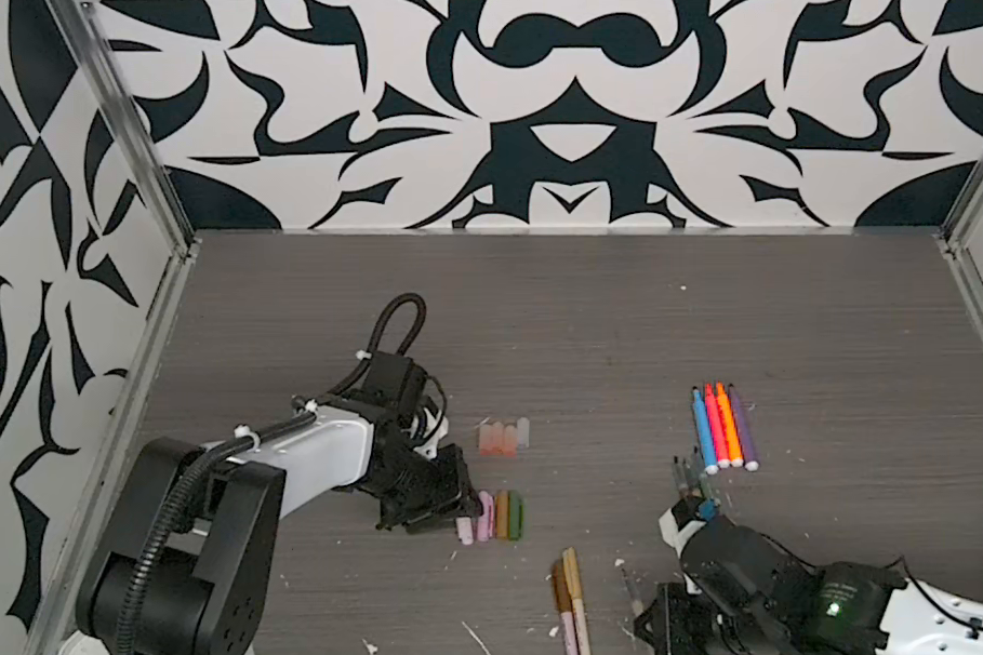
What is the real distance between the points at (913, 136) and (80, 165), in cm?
110.9
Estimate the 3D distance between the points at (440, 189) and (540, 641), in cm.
65.9
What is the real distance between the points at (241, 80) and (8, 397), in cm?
47.6
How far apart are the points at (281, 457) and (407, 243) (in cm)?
73.4
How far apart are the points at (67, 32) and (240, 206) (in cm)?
32.3
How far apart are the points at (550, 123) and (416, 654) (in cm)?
69.4
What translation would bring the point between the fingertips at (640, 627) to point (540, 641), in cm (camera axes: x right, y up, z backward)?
-9.9, -3.1, -4.4
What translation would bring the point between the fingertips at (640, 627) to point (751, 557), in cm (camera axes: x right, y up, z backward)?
6.0, 12.5, 18.7
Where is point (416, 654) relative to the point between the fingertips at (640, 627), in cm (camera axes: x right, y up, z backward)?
-22.7, -4.2, -3.6
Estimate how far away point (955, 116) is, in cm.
113.0
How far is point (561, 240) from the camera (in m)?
1.245
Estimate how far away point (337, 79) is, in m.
1.076
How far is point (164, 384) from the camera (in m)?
1.081
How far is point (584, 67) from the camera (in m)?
1.065
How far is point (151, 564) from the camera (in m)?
0.432
